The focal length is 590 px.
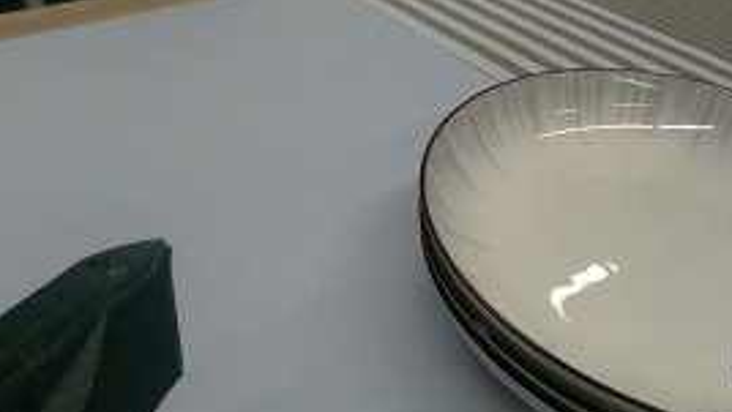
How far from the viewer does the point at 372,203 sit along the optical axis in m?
0.269

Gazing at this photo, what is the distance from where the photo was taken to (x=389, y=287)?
0.230 m

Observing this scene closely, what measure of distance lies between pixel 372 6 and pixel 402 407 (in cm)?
32.5

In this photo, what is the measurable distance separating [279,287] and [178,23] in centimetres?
25.5

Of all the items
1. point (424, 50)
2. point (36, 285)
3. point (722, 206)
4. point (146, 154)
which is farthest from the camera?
point (424, 50)

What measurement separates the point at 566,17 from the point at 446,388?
1.093ft

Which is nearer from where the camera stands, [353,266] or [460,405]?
[460,405]

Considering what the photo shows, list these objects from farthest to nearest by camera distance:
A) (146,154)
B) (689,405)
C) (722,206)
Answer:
(146,154), (722,206), (689,405)

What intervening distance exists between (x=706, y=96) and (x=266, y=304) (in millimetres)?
211

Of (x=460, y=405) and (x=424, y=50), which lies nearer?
(x=460, y=405)

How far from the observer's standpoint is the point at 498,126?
251 millimetres

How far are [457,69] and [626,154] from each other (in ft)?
0.438

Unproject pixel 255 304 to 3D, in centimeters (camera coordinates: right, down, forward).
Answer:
(-4.1, 3.7, 22.2)

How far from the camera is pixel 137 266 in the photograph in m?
0.082

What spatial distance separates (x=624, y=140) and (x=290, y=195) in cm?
15.5

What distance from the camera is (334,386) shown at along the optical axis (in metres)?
0.195

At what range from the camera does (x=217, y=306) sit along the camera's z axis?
0.221 m

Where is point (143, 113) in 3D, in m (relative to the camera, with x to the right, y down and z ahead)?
(-0.117, -0.049, 0.322)

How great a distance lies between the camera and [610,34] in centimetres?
41.3

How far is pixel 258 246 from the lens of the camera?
0.246 m

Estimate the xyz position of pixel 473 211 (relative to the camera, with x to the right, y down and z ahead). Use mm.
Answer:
(43, 2, 232)

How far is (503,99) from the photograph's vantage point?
0.253 m

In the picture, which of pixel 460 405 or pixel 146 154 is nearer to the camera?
pixel 460 405
